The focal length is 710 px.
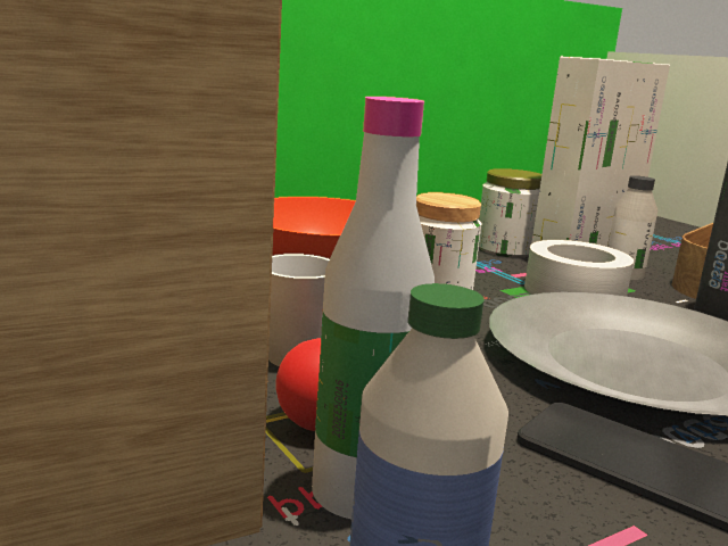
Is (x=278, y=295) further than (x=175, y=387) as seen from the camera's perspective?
Yes

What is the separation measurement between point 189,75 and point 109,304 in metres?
0.10

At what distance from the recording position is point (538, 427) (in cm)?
50.7

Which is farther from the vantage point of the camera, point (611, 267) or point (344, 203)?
point (344, 203)

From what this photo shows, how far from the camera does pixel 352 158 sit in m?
1.13

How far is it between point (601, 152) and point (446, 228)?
0.37 meters

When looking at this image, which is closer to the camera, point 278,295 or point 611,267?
point 278,295

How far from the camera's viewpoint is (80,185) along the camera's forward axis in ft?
0.94

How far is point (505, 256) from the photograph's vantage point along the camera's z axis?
969 mm

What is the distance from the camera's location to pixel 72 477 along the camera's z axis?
1.059 ft

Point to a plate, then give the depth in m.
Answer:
(652, 353), 0.668 m

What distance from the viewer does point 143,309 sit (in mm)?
316

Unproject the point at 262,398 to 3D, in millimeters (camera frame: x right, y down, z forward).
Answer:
(-52, 64, 360)

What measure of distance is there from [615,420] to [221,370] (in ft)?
1.10

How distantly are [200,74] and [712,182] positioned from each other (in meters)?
1.14

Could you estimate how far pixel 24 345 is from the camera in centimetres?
29.5

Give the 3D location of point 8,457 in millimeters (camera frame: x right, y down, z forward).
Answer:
(-156, 81, 306)

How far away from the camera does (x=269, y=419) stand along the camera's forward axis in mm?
502

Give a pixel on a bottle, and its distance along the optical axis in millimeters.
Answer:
(635, 223), 890 millimeters

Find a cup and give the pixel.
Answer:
(295, 303)
